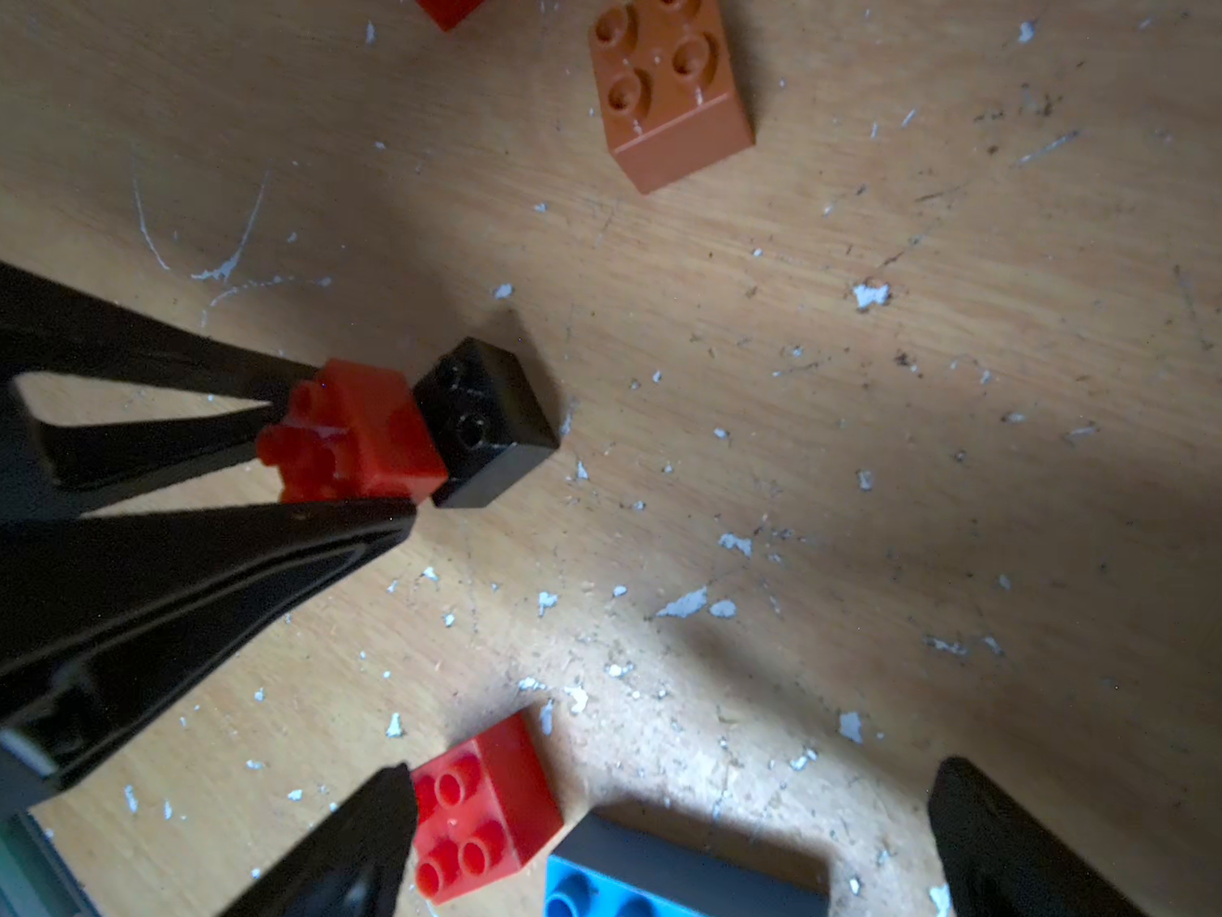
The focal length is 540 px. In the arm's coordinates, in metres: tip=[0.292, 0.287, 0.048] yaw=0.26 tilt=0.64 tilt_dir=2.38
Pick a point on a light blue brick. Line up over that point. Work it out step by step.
Light blue brick: at (651, 906)
Going straight down, the gripper lands at: (722, 715)
Error right in the picture ≈ -0.011 m
Error up in the picture ≈ -0.034 m
Picture right, in the arm's axes = (cos(yaw), sin(yaw)) = (cos(0.26), sin(0.26)) = (0.966, 0.257)
Picture up, in the arm's axes = (-sin(yaw), cos(yaw)) = (-0.257, 0.966)
Move = error right · picture right + error up · picture up = -0.011 · (0.966, 0.257) + (-0.034) · (-0.257, 0.966) = (-0.002, -0.036) m
Target = tip + move = (0.292, 0.287) + (-0.002, -0.036) = (0.290, 0.251) m
Distance to move = √((-0.002)² + (-0.036)²) = 0.036 m
Lined up to begin with (within 0.02 m)? 0.036 ≥ 0.02, so no
